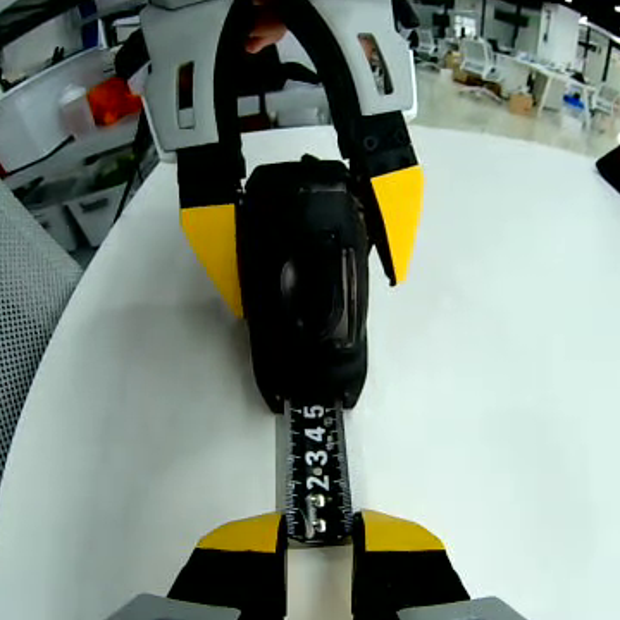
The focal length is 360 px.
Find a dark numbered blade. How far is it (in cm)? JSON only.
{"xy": [319, 489], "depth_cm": 12.0}
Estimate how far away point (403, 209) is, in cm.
13.4
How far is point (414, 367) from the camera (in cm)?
17.1
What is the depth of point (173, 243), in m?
0.250
